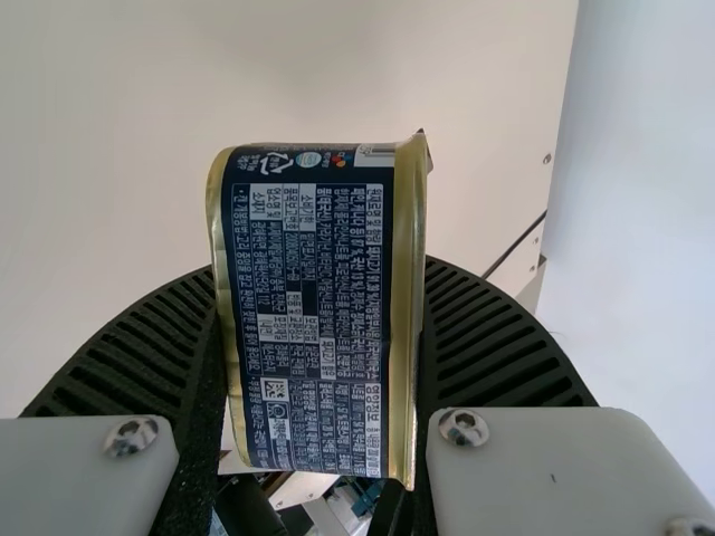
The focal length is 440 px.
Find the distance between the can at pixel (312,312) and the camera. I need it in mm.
101 mm
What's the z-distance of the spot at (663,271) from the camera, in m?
0.586 m
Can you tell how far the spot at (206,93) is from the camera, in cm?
19.2 cm
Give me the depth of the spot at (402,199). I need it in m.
0.093 m
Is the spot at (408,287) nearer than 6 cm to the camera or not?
No
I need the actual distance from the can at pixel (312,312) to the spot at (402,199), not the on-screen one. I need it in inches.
1.3 in
